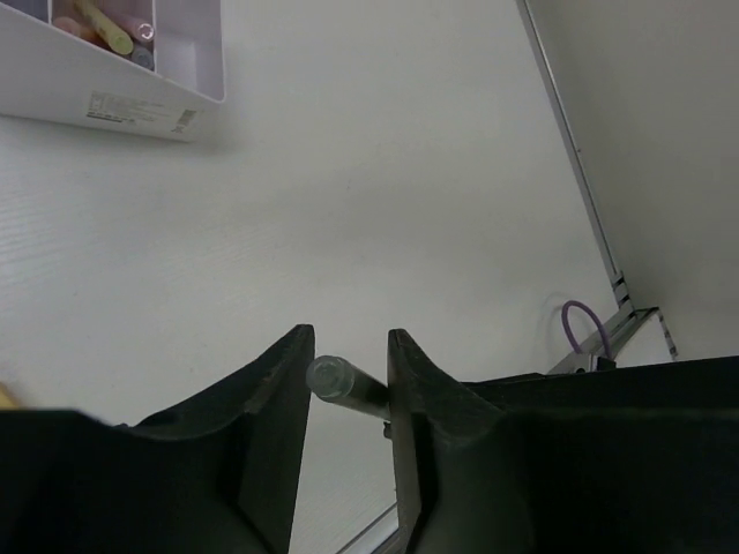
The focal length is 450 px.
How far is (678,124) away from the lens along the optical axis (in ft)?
2.11

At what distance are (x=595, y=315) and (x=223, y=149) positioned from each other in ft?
1.74

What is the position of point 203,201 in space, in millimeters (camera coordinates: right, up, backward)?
(-127, 65, -355)

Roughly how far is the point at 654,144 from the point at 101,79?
72.8cm

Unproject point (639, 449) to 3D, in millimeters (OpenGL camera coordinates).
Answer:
(20, -12, -32)

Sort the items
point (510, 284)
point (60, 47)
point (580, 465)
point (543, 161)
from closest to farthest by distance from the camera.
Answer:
1. point (580, 465)
2. point (60, 47)
3. point (510, 284)
4. point (543, 161)

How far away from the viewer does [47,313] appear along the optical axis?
0.949 ft

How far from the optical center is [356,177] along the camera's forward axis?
0.44 m

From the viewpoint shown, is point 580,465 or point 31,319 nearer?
point 580,465

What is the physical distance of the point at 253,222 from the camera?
376 millimetres

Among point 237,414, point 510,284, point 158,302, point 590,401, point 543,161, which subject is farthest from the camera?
point 543,161

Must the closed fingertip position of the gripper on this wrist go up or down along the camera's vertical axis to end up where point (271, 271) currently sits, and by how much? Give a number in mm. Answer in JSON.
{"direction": "up", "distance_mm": 27}

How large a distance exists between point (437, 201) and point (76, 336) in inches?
14.15

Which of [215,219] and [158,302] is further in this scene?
[215,219]

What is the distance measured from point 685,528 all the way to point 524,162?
24.56 inches

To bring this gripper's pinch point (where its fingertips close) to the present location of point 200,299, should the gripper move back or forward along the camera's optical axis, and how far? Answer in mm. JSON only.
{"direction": "forward", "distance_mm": 195}

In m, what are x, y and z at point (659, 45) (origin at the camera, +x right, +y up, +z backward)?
(0.414, 0.335, -0.625)

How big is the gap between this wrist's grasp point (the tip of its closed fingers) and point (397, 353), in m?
0.04

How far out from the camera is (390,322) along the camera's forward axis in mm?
441

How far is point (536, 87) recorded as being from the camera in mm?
635

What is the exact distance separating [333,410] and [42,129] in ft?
0.99

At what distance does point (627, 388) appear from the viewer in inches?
5.77

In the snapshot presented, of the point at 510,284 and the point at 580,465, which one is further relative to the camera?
the point at 510,284

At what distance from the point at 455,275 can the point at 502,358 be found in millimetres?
117

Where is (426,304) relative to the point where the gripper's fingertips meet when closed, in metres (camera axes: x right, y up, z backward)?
(0.070, -0.004, -0.320)

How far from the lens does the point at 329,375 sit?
0.11 metres

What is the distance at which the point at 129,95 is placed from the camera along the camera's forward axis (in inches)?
10.84
